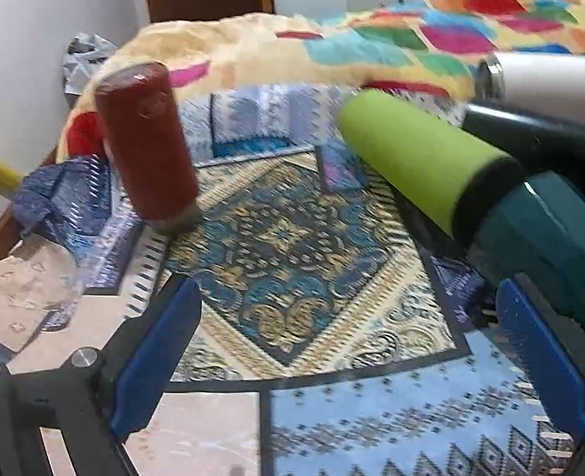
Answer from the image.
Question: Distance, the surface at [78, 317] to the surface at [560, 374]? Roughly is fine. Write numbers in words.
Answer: Two hundred seventy-two millimetres

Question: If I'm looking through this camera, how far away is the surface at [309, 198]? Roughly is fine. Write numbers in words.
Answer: Three hundred nine millimetres

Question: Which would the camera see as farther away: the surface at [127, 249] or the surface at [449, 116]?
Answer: The surface at [449, 116]

